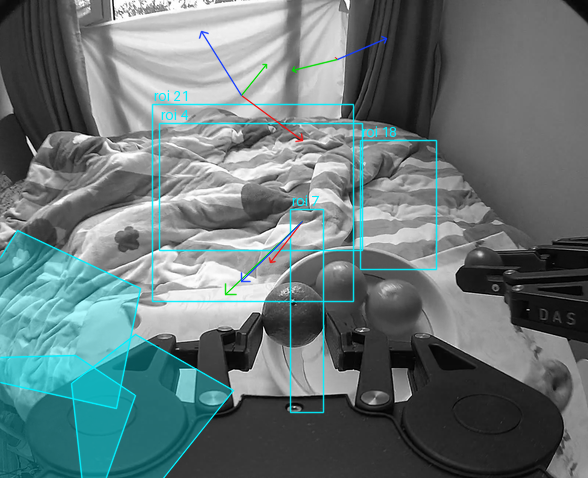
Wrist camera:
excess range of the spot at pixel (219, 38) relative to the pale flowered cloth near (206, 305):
62.9 cm
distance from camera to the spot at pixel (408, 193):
74.2 cm
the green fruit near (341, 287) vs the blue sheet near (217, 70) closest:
the green fruit
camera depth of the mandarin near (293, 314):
13.0 cm
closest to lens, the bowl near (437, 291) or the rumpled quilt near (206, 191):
the bowl
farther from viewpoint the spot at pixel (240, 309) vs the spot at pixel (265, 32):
the spot at pixel (265, 32)
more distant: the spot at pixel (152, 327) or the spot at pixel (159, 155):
the spot at pixel (159, 155)
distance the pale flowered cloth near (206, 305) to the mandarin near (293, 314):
18.4 cm
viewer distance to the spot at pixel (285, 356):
24.0 cm
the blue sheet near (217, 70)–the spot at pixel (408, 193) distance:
102.1 cm
